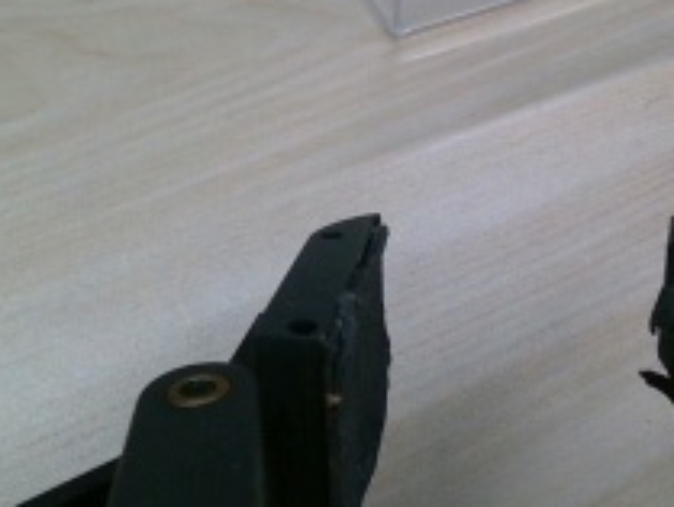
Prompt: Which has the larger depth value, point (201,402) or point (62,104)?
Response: point (62,104)

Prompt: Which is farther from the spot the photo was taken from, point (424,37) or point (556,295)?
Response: point (424,37)

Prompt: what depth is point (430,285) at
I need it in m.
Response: approximately 0.145 m

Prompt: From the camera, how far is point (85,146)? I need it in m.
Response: approximately 0.165 m

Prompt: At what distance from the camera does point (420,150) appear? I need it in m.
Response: approximately 0.163 m

